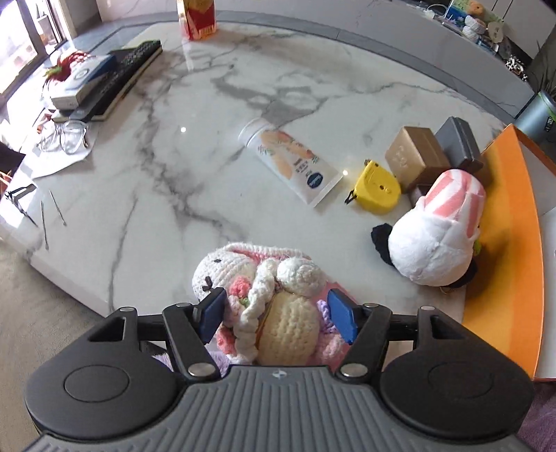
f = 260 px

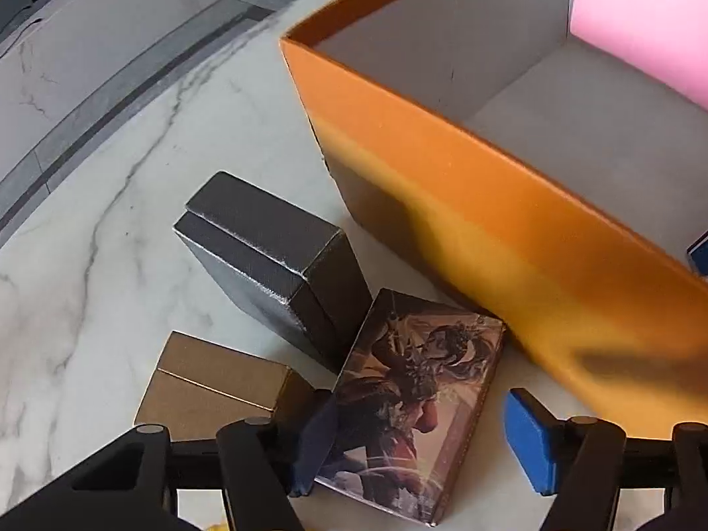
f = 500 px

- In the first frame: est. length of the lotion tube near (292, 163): 116 millimetres
